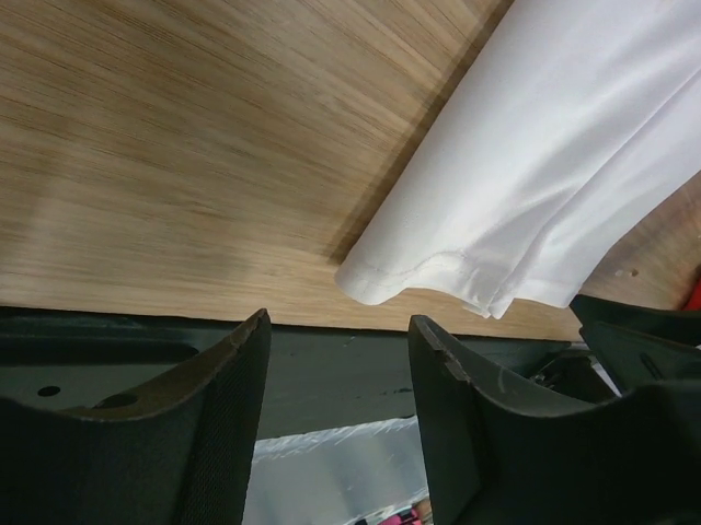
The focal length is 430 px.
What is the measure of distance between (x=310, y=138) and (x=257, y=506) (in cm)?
36.5

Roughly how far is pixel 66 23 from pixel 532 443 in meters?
0.11

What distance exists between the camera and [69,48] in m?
0.08

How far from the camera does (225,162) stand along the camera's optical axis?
11.9 centimetres

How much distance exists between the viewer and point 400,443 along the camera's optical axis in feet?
1.47

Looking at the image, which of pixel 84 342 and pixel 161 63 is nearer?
pixel 161 63

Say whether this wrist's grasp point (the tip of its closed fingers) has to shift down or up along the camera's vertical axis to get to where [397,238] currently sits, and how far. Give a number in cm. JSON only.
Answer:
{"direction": "up", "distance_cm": 2.8}

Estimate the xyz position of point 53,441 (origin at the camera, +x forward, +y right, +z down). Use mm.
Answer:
(42, -30, 18)

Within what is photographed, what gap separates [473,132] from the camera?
5.96 inches

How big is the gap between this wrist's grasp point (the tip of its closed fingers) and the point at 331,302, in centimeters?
4.9

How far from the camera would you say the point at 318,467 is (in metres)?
0.38

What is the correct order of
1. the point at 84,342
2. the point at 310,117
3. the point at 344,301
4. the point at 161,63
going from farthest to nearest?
the point at 344,301
the point at 84,342
the point at 310,117
the point at 161,63

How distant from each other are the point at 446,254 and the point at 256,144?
0.358ft

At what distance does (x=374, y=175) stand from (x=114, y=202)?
0.264 ft

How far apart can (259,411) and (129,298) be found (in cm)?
5.8

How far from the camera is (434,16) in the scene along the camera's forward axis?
113 mm

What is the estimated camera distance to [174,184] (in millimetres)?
117

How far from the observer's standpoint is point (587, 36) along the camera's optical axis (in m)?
0.14

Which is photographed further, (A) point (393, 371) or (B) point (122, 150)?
(A) point (393, 371)

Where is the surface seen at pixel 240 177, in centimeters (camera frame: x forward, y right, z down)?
(12.5, -3.2, -2.5)

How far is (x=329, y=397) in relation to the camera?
0.893ft

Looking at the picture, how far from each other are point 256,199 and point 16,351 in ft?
0.30

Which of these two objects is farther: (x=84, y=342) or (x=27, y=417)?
(x=84, y=342)

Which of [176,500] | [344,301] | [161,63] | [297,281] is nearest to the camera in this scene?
[176,500]

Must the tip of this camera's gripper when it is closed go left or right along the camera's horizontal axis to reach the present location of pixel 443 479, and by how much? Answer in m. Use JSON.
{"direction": "right", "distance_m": 0.024}

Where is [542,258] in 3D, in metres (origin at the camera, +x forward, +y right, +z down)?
(0.261, 0.116, -0.004)

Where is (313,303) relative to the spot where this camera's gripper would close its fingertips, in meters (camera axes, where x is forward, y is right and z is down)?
(0.043, -0.014, -0.001)
